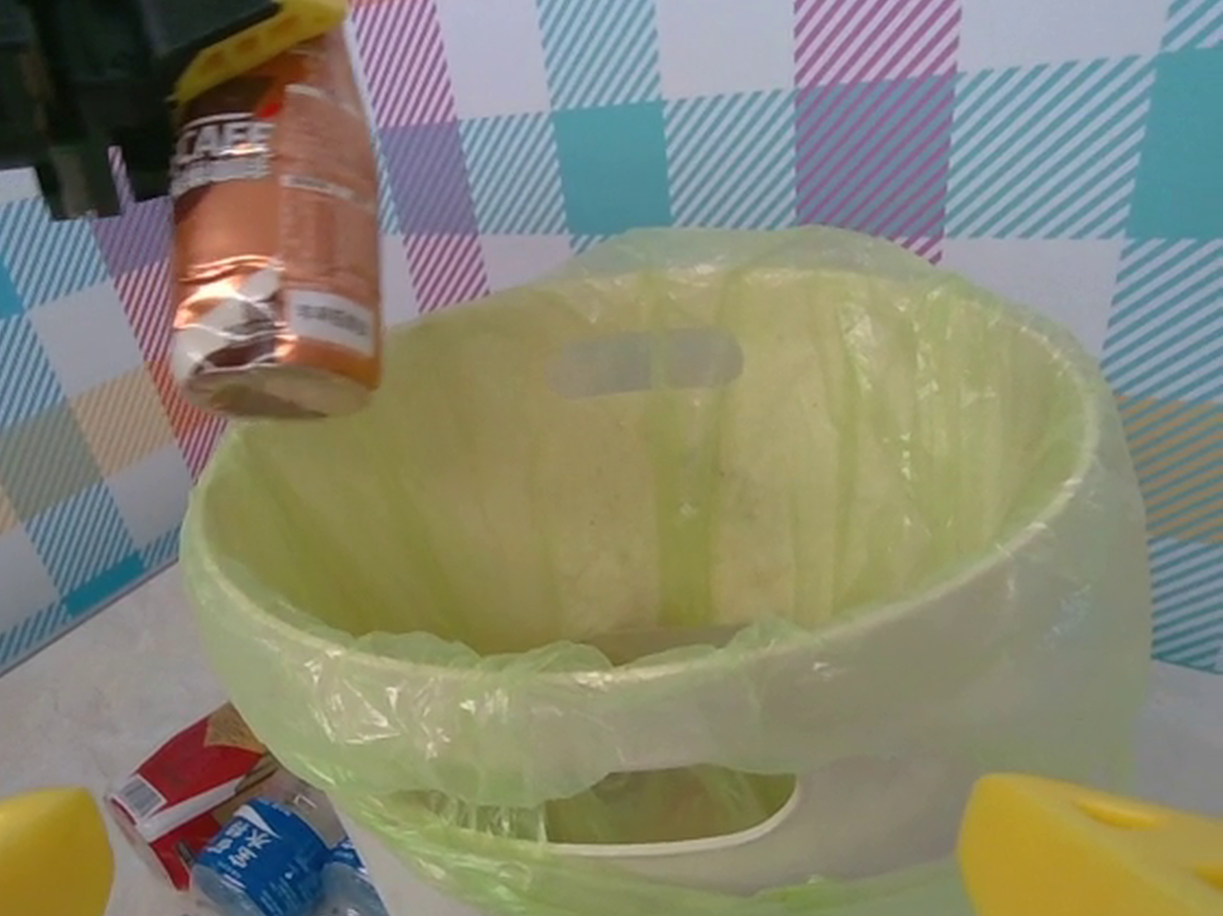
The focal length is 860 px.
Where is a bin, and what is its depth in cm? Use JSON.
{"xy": [723, 510], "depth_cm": 41.1}
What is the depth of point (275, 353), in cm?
22.3
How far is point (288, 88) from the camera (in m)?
0.239
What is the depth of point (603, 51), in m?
0.556
